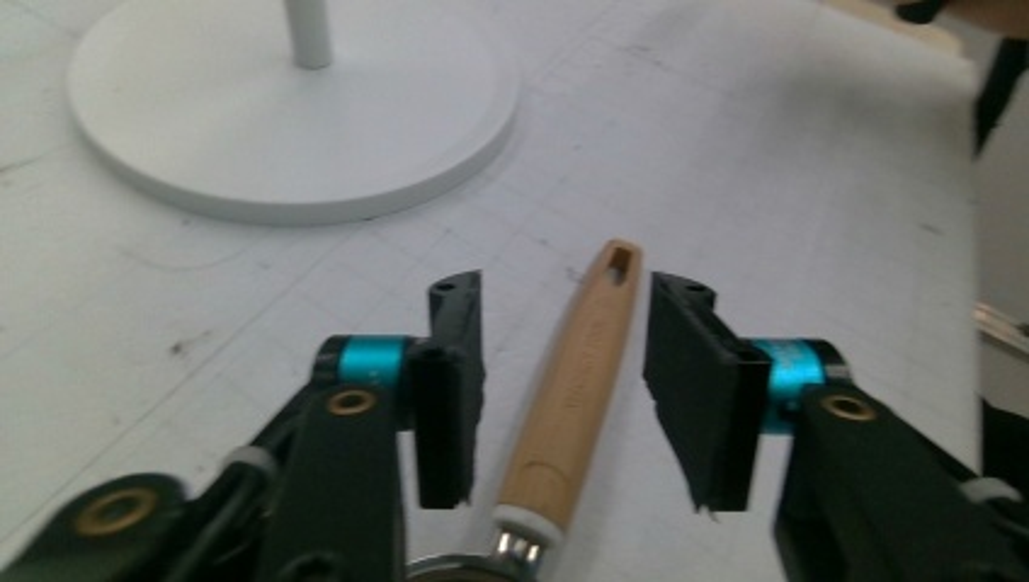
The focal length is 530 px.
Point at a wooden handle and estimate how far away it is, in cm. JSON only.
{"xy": [547, 466], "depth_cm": 14.8}
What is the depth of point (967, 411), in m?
0.206
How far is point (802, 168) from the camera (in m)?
0.286
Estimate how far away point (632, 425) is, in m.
0.182
